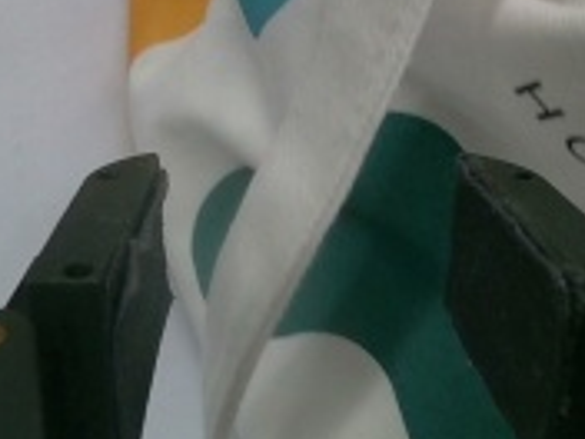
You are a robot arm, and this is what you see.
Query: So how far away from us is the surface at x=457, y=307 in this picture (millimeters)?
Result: Approximately 103 mm.
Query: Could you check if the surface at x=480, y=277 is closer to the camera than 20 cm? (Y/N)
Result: Y
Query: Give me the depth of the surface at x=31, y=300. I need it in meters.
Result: 0.073 m from the camera.
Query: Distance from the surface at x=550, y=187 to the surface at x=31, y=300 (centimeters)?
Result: About 6.5 cm.
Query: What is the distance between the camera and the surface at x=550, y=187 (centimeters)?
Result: It's roughly 9.5 cm from the lens.
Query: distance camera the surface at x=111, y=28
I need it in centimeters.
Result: Looks like 28.1 cm.
